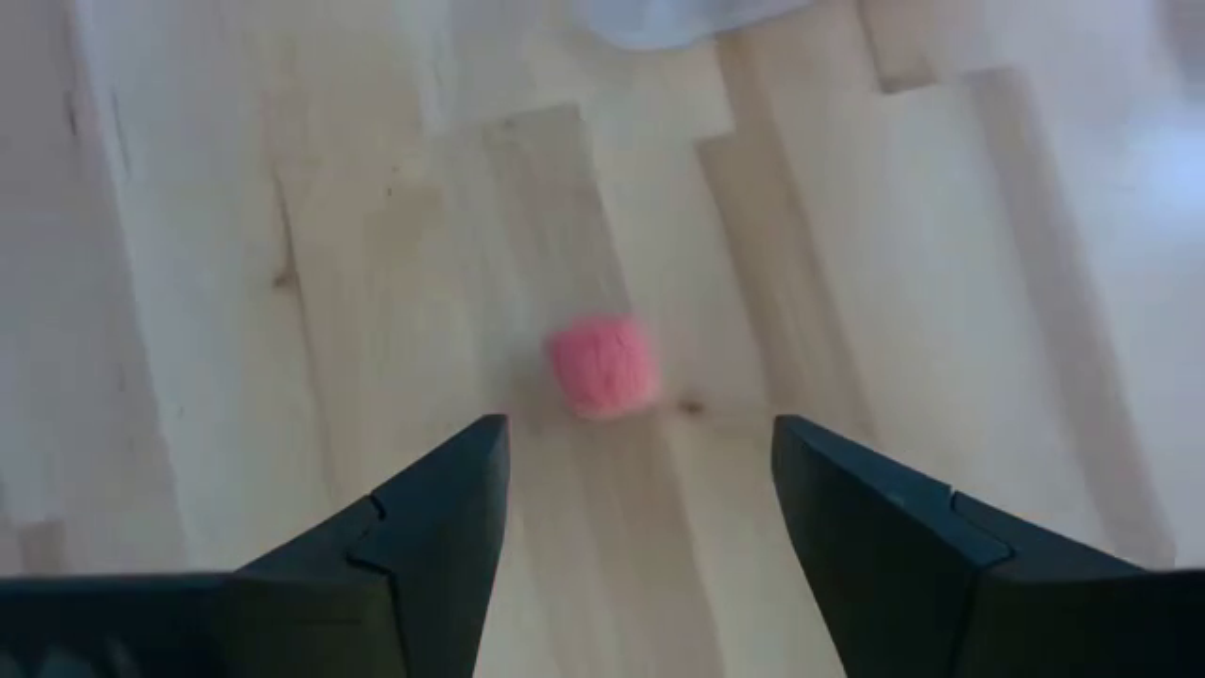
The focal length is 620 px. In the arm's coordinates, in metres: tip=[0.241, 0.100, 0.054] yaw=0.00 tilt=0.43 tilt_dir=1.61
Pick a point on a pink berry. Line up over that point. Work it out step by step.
Pink berry: pixel (603, 364)
Spot straight below the gripper: (643, 421)
Error right in the picture: about -0.011 m
Error up in the picture: about 0.015 m
Picture right, in the arm's axes = (cos(yaw), sin(yaw)) = (cos(0.00), sin(0.00)) = (1.000, 0.000)
Picture up, in the arm's axes = (-sin(yaw), cos(yaw)) = (0.000, 1.000)
Move = error right * picture right + error up * picture up = -0.011 * (1.000, 0.000) + 0.015 * (0.000, 1.000) = (-0.011, 0.015) m
New position = tip + move = (0.241, 0.100) + (-0.011, 0.015) = (0.230, 0.115) m
Distance to move = sqrt((-0.011)^2 + 0.015^2) = 0.019 m
Lined up to begin with (within 0.02 m)? 0.019 < 0.02, so yes
